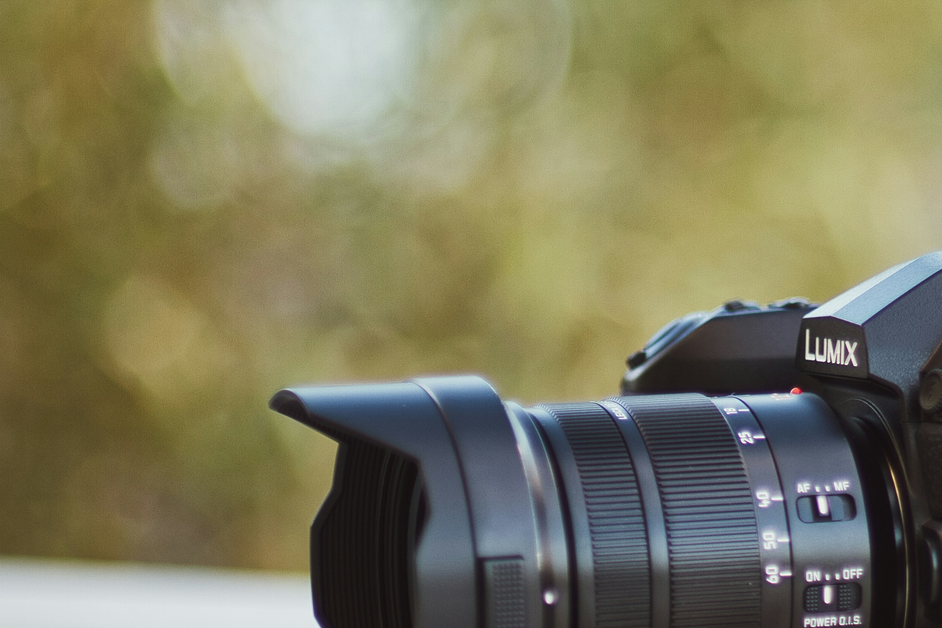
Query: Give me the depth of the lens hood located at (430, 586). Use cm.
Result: 46.6 centimeters.
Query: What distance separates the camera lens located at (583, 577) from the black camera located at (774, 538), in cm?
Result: 3.8 centimeters.
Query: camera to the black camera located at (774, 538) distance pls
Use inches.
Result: 19.6 inches.
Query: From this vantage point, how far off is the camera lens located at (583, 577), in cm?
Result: 48.3 centimeters.
